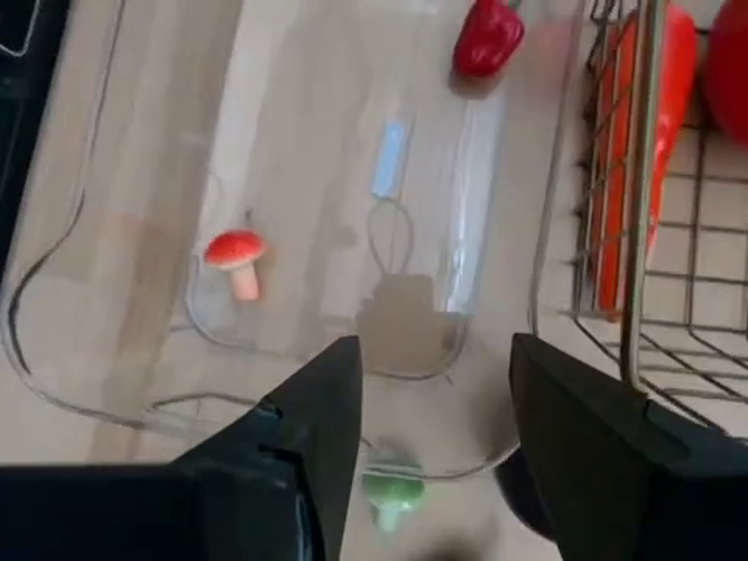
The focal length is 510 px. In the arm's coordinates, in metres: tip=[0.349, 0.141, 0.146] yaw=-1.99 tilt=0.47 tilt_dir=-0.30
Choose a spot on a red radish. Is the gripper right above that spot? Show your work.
Red radish: at (486, 38)
Where the gripper would land: (424, 350)
Error right in the picture ≈ 0.030 m
Error up in the picture ≈ 0.147 m
Picture right, in the arm's axes = (cos(yaw), sin(yaw)) = (cos(-1.99), sin(-1.99)) = (-0.407, -0.913)
Picture up, in the arm's axes = (-sin(yaw), cos(yaw)) = (0.913, -0.407)
Move = error right · picture right + error up · picture up = 0.030 · (-0.407, -0.913) + 0.147 · (0.913, -0.407) = (0.122, -0.087) m
New position = tip + move = (0.349, 0.141) + (0.122, -0.087) = (0.471, 0.054) m
Distance to move = √(0.122² + (-0.087)²) = 0.150 m
Lined up (within 0.02 m)? 0.150 ≥ 0.02, so no
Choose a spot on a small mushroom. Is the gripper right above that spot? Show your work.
Small mushroom: at (236, 254)
Where the gripper would land: (424, 350)
Error right in the picture ≈ -0.085 m
Error up in the picture ≈ 0.044 m
Picture right, in the arm's axes = (cos(yaw), sin(yaw)) = (cos(-1.99), sin(-1.99)) = (-0.407, -0.913)
Picture up, in the arm's axes = (-sin(yaw), cos(yaw)) = (0.913, -0.407)
Move = error right · picture right + error up · picture up = -0.085 · (-0.407, -0.913) + 0.044 · (0.913, -0.407) = (0.075, 0.060) m
New position = tip + move = (0.349, 0.141) + (0.075, 0.060) = (0.424, 0.201) m
Distance to move = √(0.075² + 0.060²) = 0.096 m
Lined up (within 0.02 m)? 0.096 ≥ 0.02, so no
